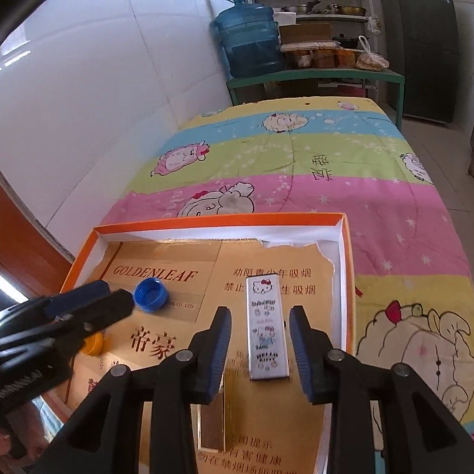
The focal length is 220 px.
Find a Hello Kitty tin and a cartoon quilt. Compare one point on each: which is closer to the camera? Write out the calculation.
Hello Kitty tin: at (267, 343), depth ≈ 13.6 cm
Cartoon quilt: at (305, 154), depth ≈ 28.4 cm
Comparison: 13.6 < 28.4
Closer: Hello Kitty tin
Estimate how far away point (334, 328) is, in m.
0.14
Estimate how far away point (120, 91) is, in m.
0.30
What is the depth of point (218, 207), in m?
0.25
